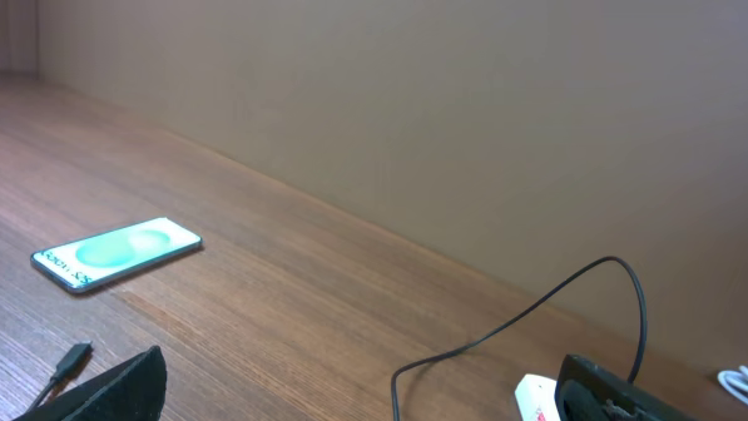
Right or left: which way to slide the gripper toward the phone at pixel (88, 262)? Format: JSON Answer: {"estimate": "left"}
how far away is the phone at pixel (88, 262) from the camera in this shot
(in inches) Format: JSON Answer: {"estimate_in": 14.7}
